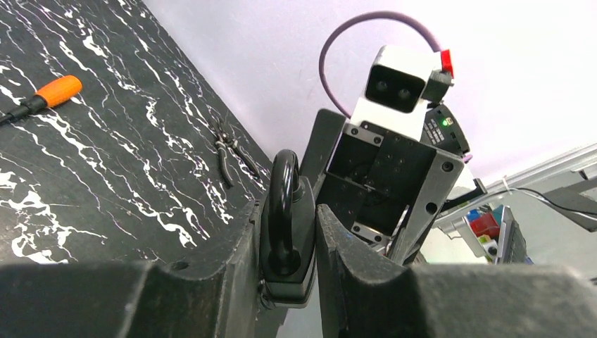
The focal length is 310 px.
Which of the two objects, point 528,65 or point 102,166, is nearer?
point 102,166

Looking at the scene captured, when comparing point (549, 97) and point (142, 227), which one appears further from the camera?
point (549, 97)

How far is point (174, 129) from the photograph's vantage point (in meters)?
0.571

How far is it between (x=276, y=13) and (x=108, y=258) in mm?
583

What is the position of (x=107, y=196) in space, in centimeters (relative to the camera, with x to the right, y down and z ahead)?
(-24.9, 3.2, 40.5)

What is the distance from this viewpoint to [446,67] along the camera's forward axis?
0.218 meters

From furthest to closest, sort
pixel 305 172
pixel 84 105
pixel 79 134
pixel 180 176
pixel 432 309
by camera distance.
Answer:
pixel 180 176 → pixel 84 105 → pixel 79 134 → pixel 305 172 → pixel 432 309

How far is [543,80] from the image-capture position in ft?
2.026

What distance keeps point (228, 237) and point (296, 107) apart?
69.2 cm

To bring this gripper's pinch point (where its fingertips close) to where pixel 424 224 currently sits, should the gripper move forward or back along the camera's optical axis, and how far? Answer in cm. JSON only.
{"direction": "forward", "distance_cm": 5.7}

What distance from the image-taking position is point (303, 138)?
79.8 centimetres

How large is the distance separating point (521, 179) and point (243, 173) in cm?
64.2

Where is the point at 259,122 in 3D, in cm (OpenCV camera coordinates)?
(-8.8, -12.9, 80.3)

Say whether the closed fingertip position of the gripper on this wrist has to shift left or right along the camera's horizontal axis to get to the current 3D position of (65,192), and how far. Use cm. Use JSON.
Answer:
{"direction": "left", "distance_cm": 27.3}

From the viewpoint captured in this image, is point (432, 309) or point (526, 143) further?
point (526, 143)

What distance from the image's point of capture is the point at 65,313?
0.030 meters

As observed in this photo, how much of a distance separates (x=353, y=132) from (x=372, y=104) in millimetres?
27

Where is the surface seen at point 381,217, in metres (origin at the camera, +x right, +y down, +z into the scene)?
(0.070, 0.036, 0.240)

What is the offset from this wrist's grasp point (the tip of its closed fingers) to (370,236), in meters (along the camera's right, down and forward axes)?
(0.061, 0.031, 0.080)

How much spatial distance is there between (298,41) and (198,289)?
0.719 m

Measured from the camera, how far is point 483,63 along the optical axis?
2.057 ft

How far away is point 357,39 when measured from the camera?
66.5 centimetres

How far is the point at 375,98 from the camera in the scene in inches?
9.54

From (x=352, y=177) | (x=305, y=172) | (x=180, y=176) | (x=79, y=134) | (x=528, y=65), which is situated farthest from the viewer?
(x=528, y=65)

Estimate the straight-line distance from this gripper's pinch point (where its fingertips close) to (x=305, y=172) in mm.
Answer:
81

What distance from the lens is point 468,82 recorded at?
65.1cm

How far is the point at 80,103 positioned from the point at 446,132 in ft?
1.590
